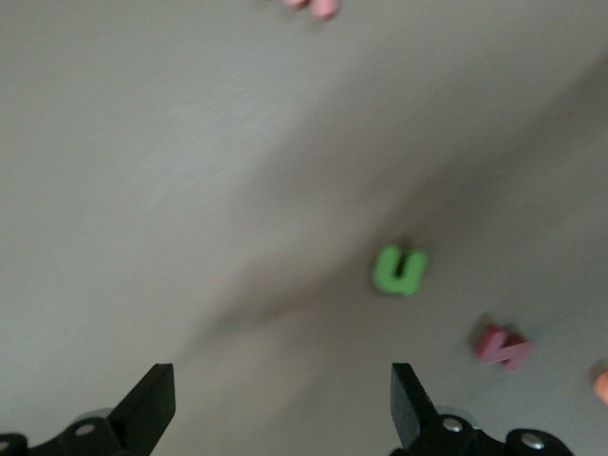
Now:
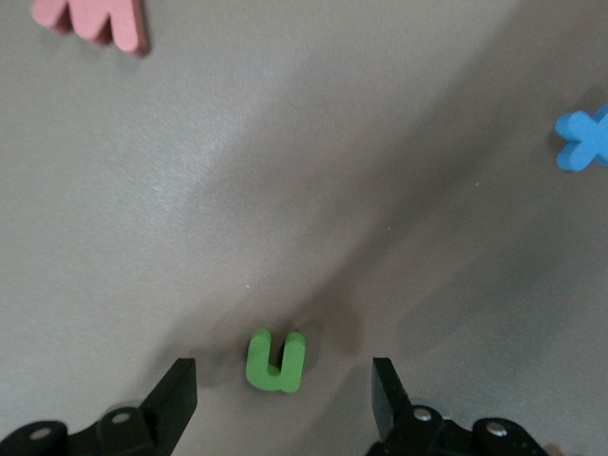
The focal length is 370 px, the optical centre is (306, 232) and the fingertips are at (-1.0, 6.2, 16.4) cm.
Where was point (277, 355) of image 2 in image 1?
[399, 265]
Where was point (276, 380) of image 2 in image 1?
[397, 284]
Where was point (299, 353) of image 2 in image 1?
[419, 265]
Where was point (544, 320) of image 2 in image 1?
out of view
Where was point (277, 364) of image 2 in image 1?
[397, 272]
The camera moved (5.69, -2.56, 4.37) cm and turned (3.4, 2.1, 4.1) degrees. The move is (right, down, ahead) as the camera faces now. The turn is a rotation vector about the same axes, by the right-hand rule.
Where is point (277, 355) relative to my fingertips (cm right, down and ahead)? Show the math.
In image 1: (399, 265)
Lens distortion: small
Corrected for the turn = (399, 265) rotated by (-3.4, -2.1, -4.1) degrees = (388, 281)
Parallax in x = 388 − 277 = 111 px
Pixels from centre = 388 − 306 = 82 px
Depth = (focal length × move right − pixels from centre × move ahead) ÷ parallax = (370 × 5.69 − 82 × 4.37) ÷ 111 = (2105.3 − 358.34) ÷ 111 = 1746.96 ÷ 111 = 15.7 cm
Right of the camera = (x − centre x) × depth ÷ focal length = (277 − 306) × 15.7 ÷ 370 = -1.2 cm
Down from the camera = (y − centre y) × depth ÷ focal length = (355 − 232) × 15.7 ÷ 370 = 5.2 cm
From the fingertips = (right, down, depth) − fingertips = (-1.2, 5.2, 15.7) − (-1.0, 6.2, 16.4) = (-0.2, -1.0, -0.7) cm
Between the fingers? yes
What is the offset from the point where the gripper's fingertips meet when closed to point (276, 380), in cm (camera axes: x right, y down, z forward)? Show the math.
In image 1: (397, 284)
Lens distortion: small
Corrected for the turn = (397, 284) rotated by (-3.4, -2.1, -4.1) degrees = (388, 300)
Parallax in x = 388 − 276 = 112 px
Pixels from centre = 388 − 306 = 82 px
Depth = (focal length × move right − pixels from centre × move ahead) ÷ parallax = (370 × 5.69 − 82 × 4.37) ÷ 112 = (2105.3 − 358.34) ÷ 112 = 1746.96 ÷ 112 = 15.6 cm
Right of the camera = (x − centre x) × depth ÷ focal length = (276 − 306) × 15.6 ÷ 370 = -1.3 cm
Down from the camera = (y − centre y) × depth ÷ focal length = (380 − 232) × 15.6 ÷ 370 = 6.2 cm
From the fingertips = (right, down, depth) − fingertips = (-1.3, 6.2, 15.6) − (-1.0, 6.2, 16.4) = (-0.3, 0.0, -0.8) cm
Between the fingers? yes
